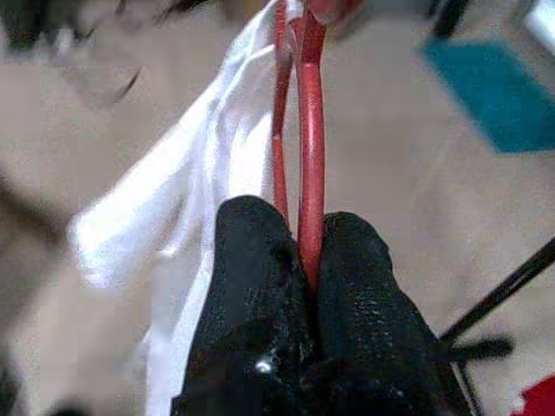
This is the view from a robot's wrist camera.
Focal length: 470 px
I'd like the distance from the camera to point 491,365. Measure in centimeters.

89.4cm

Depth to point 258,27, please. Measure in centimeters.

16.8cm

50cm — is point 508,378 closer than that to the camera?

no

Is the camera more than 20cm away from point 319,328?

no

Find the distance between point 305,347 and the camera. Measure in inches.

2.5in

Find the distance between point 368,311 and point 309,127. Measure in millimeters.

41mm

